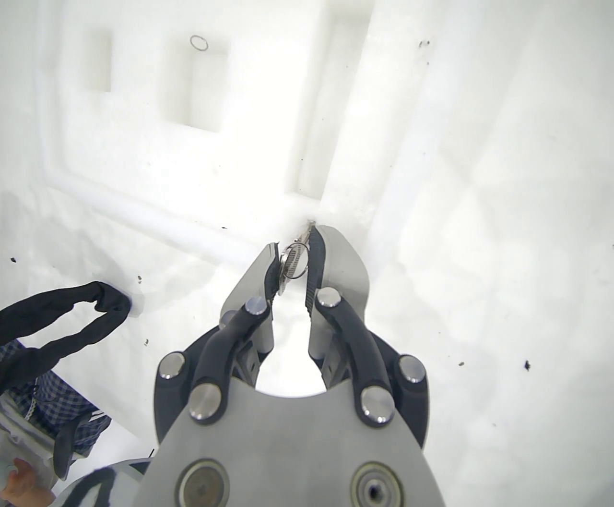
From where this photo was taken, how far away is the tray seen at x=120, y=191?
22.3 centimeters

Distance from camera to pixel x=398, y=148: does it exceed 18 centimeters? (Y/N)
N

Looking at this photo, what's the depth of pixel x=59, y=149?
23.9 centimeters

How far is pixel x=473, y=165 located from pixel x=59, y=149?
39.7 centimeters

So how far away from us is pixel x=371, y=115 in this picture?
13.8 centimeters

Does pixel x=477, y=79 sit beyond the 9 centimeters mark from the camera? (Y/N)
Y

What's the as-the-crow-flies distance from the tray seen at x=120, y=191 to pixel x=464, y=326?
32.4 centimeters

